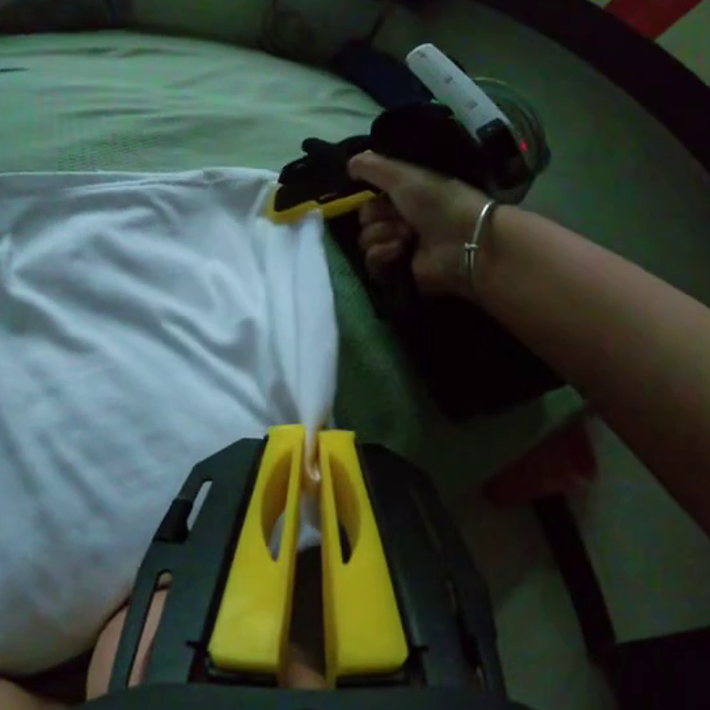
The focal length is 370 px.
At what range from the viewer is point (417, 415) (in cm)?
39.8

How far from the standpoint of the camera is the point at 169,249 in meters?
0.337

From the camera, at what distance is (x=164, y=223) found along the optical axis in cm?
34.7

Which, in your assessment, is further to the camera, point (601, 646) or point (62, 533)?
point (601, 646)

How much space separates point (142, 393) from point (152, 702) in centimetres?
25.2

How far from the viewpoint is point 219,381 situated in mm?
286

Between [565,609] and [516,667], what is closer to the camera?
[516,667]

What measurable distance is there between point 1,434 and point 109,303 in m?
0.142

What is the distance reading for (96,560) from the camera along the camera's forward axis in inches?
6.77

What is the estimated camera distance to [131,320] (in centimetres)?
27.8

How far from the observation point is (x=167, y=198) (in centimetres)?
35.8

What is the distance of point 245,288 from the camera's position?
1.175 ft

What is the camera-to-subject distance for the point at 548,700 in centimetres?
100.3

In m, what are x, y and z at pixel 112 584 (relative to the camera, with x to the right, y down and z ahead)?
(-0.162, 0.144, 0.175)

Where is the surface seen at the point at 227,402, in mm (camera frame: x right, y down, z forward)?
(-101, 35, 278)

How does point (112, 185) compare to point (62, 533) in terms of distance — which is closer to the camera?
point (62, 533)

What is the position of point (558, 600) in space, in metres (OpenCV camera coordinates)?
(1.000, 1.057, 1.312)

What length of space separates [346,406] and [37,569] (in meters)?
0.292

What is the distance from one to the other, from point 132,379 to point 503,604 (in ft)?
4.806

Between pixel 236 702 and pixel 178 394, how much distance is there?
0.257 m

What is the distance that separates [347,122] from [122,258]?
2.769 feet

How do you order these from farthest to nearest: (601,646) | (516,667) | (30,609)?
1. (601,646)
2. (516,667)
3. (30,609)

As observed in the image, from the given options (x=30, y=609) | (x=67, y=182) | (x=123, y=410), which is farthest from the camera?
(x=67, y=182)
